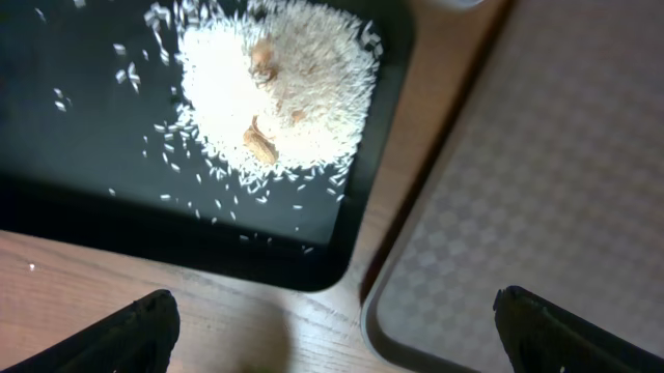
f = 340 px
Question: The black tray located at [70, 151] — how far ahead of the fingertips along the approach axis? Tell me briefly.
Answer: That'd be 14.2 cm.

Question: Tell me the sideways offset of the black tray relative to the end effector. Tell me briefly.
Answer: 17.8 cm to the left.

